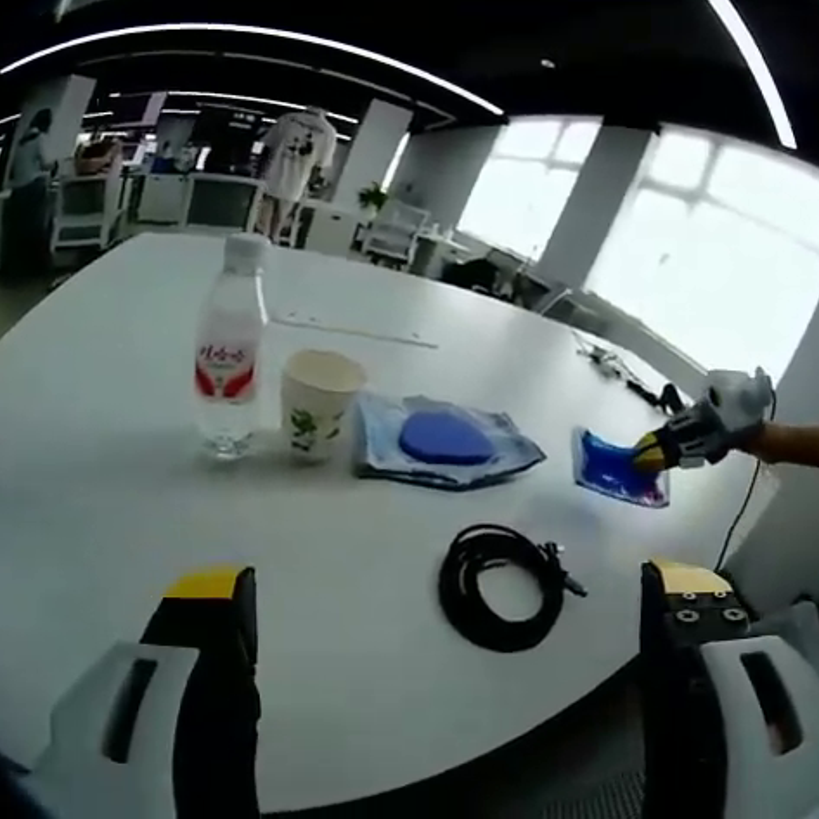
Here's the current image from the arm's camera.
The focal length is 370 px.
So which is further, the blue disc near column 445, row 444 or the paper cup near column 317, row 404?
The blue disc.
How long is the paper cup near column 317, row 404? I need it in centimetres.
9.0 centimetres.
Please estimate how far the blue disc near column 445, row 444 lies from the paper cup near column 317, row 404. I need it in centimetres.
15.8 centimetres.
